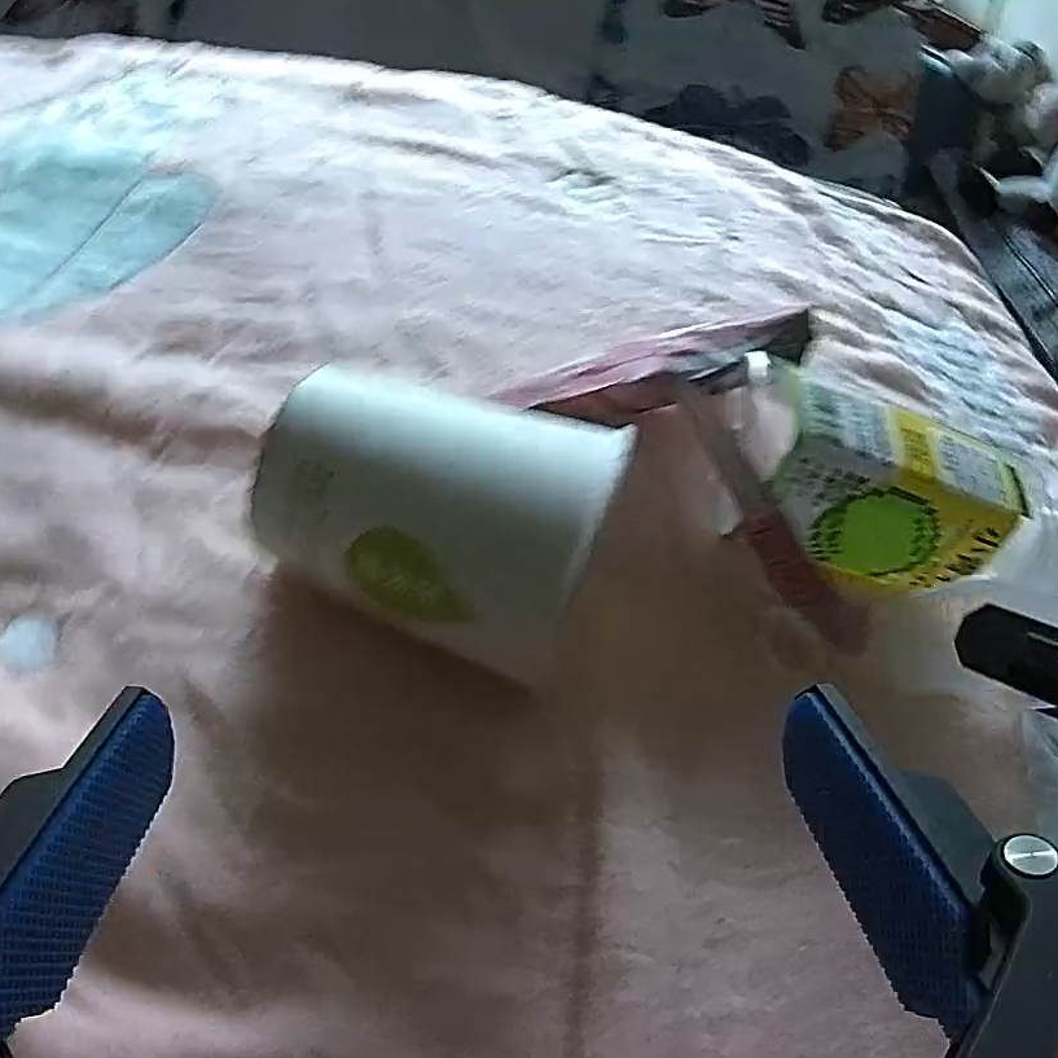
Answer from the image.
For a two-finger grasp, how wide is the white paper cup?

Roughly 5.7 centimetres.

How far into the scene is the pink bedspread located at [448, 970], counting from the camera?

Roughly 15.6 centimetres.

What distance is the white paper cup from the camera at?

Roughly 17.6 centimetres.

